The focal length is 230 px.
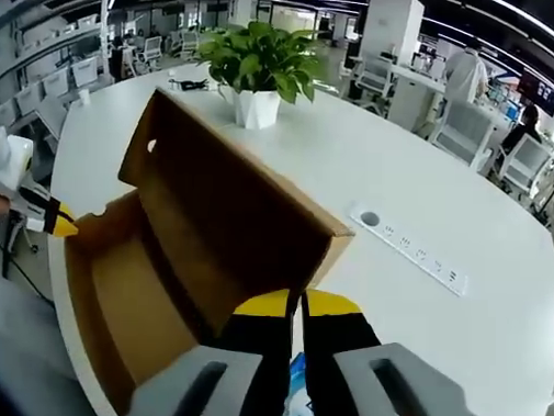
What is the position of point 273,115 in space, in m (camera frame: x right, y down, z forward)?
(-0.013, -0.283, 0.675)

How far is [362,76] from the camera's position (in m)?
2.677

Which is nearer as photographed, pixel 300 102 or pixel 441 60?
pixel 300 102

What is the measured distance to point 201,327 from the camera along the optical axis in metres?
0.273

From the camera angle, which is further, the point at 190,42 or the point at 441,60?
the point at 190,42

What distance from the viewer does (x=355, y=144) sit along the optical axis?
0.658 metres

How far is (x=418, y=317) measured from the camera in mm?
289

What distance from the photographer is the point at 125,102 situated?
0.842 m

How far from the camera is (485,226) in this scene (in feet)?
1.421

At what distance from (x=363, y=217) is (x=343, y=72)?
4738 mm

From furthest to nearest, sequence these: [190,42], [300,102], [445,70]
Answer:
1. [190,42]
2. [445,70]
3. [300,102]

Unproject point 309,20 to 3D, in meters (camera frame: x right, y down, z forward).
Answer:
(0.782, -5.090, 4.732)

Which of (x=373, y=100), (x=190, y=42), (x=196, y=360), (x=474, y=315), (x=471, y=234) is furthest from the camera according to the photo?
(x=190, y=42)

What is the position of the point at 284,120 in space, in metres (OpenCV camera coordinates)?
(0.023, -0.292, 0.734)

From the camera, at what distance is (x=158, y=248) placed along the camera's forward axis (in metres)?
0.352

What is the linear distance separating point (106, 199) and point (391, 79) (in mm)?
3170

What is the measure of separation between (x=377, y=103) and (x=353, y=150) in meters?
2.821

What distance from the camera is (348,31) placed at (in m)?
4.442

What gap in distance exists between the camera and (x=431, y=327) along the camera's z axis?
273mm

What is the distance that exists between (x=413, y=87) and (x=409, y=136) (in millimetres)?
2224

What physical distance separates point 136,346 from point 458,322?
50.2 cm

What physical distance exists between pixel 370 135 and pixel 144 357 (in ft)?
2.720

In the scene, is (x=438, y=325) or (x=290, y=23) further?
(x=290, y=23)
